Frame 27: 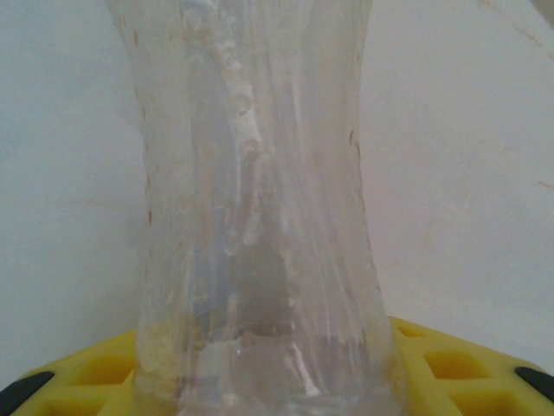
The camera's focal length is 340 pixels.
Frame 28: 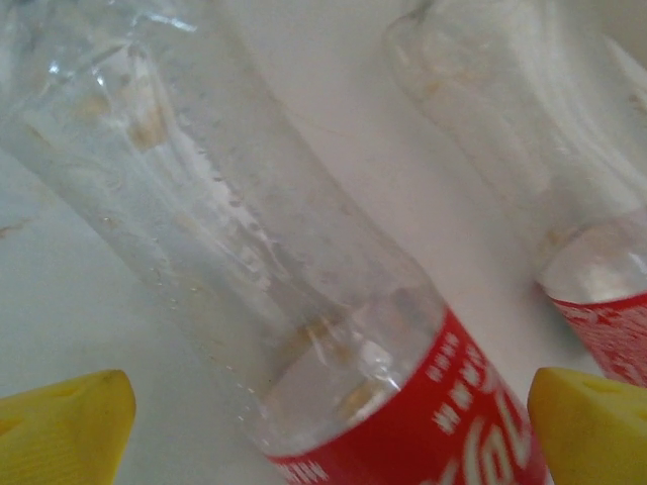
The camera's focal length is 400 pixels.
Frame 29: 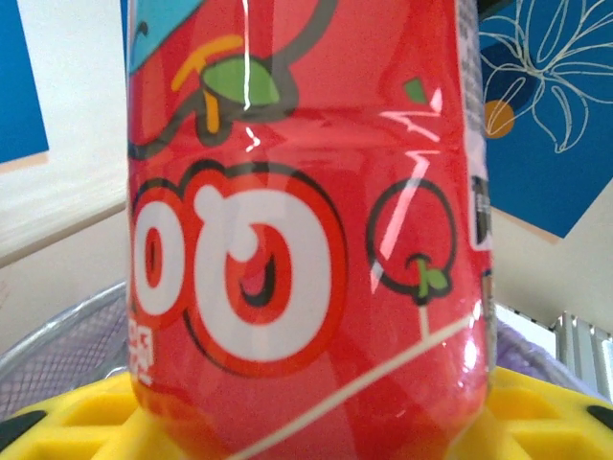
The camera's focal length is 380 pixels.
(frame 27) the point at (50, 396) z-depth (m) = 0.06
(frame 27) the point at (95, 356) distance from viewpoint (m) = 0.07
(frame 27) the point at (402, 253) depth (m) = 0.13
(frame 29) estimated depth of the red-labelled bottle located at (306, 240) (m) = 0.06
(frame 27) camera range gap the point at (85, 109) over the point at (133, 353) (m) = 0.04
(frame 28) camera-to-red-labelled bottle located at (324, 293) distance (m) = 0.14
